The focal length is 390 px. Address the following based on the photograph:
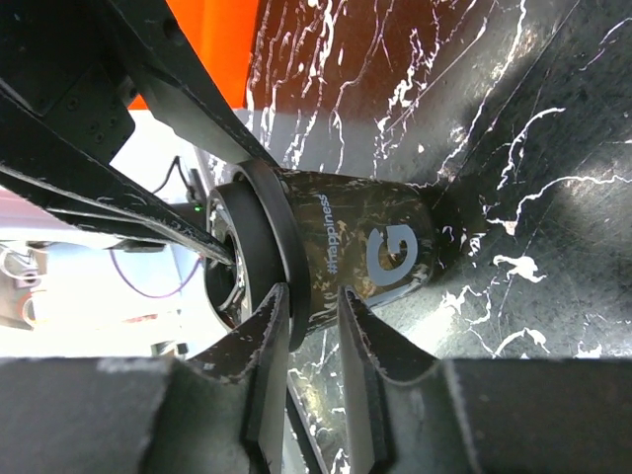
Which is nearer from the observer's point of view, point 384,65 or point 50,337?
point 384,65

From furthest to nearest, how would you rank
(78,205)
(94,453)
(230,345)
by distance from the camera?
(78,205) > (230,345) > (94,453)

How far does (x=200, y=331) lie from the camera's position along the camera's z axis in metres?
0.795

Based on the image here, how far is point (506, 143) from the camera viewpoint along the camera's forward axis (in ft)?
0.545

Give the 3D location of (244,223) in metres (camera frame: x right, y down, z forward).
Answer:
(-0.029, -0.007, 0.150)

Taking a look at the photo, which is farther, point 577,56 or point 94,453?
point 577,56

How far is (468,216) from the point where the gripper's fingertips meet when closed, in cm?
8.9

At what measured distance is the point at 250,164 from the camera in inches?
6.47

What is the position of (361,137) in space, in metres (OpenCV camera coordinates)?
(0.028, -0.068, 0.254)

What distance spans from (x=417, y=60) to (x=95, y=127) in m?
0.162

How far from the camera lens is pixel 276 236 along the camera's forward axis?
14.6 cm

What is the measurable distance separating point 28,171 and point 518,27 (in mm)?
188

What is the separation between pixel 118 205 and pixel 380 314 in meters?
0.175

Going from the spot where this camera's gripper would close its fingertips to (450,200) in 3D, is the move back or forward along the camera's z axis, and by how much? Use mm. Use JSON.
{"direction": "forward", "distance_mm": 47}

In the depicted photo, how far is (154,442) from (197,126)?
0.158m

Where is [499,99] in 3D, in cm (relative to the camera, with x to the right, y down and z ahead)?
(7.8, -6.2, 16.7)

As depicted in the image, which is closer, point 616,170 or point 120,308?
point 616,170

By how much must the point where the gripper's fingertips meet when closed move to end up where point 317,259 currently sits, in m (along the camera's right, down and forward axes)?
(0.001, -0.012, 0.003)

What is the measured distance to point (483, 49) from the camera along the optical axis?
17.1 cm

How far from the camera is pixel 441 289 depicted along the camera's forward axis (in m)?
0.208

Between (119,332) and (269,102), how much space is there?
32.69 inches

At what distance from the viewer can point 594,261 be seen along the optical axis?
0.461 feet

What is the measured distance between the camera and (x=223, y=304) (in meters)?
0.185

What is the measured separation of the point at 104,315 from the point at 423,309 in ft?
3.132

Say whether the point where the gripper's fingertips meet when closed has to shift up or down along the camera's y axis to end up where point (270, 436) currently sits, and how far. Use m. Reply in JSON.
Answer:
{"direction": "down", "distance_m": 0.027}

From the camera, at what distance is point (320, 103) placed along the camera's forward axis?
0.294m

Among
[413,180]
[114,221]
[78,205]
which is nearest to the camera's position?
[78,205]
